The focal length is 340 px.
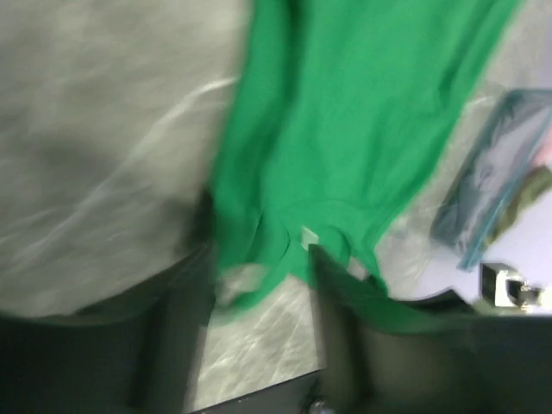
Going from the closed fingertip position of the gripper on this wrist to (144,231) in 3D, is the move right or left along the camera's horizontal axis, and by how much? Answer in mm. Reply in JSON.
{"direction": "left", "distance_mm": 59}

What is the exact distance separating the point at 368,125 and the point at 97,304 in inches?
9.26

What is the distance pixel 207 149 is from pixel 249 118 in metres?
0.03

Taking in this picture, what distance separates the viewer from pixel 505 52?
0.49 metres

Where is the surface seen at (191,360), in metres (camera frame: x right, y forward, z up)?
(-0.027, 0.108, -0.049)

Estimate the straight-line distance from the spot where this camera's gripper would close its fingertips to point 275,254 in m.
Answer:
0.10

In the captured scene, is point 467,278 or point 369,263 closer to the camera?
point 369,263

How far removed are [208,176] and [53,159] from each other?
0.07m

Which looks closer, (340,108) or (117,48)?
(117,48)

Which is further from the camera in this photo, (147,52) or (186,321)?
(147,52)

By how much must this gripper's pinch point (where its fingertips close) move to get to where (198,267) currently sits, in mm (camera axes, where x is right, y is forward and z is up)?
(-20, -34, -2)

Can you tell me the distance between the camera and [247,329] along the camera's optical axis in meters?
0.28

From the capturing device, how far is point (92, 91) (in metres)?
0.12

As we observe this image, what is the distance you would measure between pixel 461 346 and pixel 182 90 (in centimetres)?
14.6

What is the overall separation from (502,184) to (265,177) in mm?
566

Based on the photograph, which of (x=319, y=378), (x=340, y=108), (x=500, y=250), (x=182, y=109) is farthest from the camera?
(x=500, y=250)

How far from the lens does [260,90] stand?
0.17 m

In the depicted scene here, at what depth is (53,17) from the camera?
0.11 metres

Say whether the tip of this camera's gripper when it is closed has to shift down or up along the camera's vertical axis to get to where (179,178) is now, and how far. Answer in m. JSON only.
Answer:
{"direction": "up", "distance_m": 0.033}

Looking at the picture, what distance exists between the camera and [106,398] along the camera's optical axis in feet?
0.20

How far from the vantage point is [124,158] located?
14.3cm

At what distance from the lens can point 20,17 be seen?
10.1 centimetres

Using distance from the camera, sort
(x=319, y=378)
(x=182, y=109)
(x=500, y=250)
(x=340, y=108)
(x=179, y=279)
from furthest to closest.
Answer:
1. (x=500, y=250)
2. (x=319, y=378)
3. (x=340, y=108)
4. (x=182, y=109)
5. (x=179, y=279)

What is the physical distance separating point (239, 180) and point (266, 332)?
180mm

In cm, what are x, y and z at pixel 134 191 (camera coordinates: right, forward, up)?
(-6.4, 15.3, 0.8)

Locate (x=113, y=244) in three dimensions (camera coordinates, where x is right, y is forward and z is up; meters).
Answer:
(-0.075, 0.157, -0.016)

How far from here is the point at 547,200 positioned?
721mm
